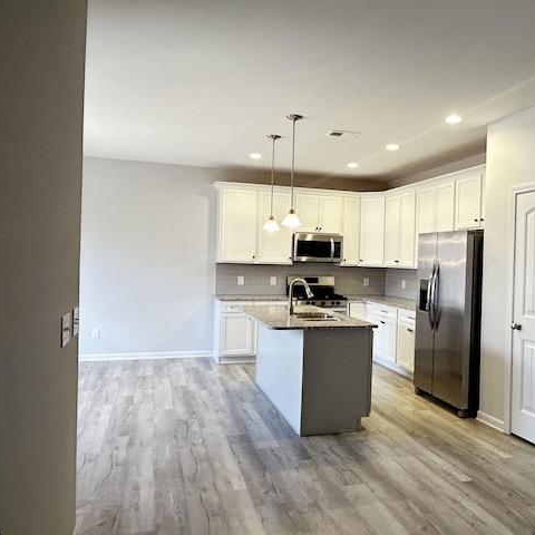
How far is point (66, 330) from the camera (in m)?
2.035
